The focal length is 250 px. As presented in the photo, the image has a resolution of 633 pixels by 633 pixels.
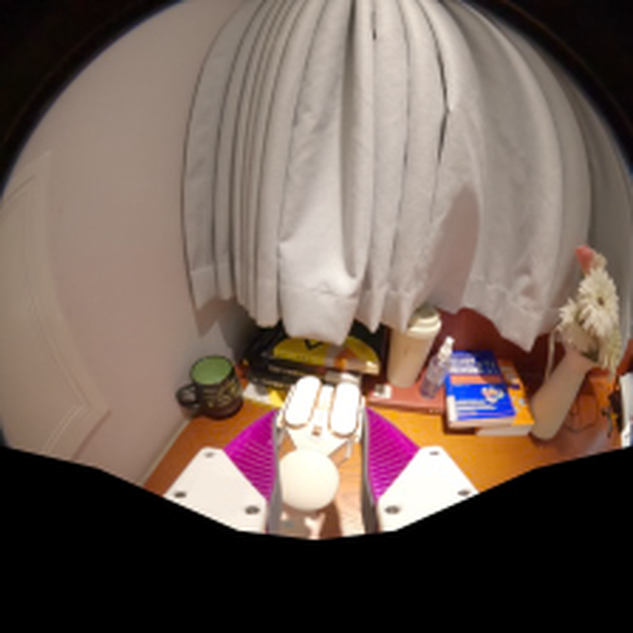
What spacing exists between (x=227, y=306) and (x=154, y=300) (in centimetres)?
20.1

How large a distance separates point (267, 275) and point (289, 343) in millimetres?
210

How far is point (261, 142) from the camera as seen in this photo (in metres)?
0.254

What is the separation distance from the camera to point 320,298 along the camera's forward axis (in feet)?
1.002

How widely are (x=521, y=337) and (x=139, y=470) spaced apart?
688 millimetres

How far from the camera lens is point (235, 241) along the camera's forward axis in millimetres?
369

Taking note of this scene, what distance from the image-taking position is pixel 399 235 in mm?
292

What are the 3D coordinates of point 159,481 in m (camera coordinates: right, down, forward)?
(-0.269, 0.284, 0.277)

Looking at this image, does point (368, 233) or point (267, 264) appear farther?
point (267, 264)

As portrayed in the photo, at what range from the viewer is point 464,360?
1.580 feet

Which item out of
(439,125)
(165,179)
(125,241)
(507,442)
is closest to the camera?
(439,125)

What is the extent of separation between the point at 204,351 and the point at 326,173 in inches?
15.17

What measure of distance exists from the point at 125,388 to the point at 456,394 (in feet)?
1.862

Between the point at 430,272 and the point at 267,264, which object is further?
the point at 430,272

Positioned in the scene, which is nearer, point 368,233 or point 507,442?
point 368,233

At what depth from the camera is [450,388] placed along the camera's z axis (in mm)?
422

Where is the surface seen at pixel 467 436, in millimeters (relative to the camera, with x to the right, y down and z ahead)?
(288, 231, 364)

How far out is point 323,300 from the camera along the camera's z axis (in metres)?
0.305

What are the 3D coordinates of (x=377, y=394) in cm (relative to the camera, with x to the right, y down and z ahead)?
(11.7, 15.3, 45.7)

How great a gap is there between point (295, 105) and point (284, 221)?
0.536ft

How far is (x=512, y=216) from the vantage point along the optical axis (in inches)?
12.07

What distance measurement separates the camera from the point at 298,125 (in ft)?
0.789

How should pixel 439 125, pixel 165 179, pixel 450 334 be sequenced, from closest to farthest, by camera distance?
pixel 439 125
pixel 165 179
pixel 450 334
